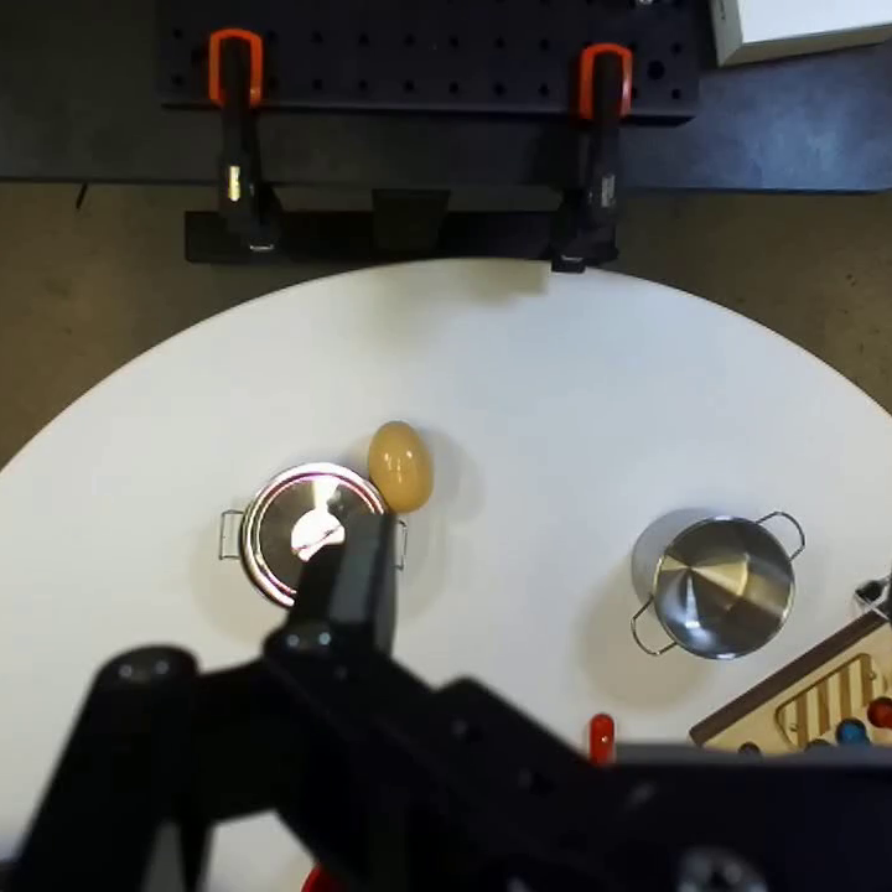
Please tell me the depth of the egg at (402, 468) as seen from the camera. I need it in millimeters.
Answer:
602 mm
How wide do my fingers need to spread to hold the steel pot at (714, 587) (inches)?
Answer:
4.4 in
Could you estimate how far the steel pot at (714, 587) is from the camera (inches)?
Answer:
23.6 in
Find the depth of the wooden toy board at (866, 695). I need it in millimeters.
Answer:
657 mm
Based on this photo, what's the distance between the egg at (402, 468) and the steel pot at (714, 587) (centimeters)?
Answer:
22.0 cm
